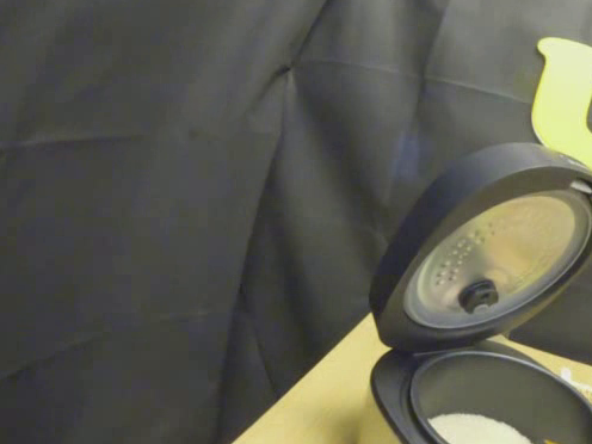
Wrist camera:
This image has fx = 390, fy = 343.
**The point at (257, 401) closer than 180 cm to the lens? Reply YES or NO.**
YES

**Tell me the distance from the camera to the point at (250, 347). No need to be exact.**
100 cm

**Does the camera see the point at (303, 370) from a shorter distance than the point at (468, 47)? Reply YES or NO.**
NO

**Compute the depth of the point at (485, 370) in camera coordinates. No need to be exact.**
37 cm

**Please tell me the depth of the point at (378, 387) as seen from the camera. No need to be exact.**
32 cm

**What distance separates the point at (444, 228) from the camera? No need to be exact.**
26 cm

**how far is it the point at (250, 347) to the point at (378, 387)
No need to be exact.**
74 cm

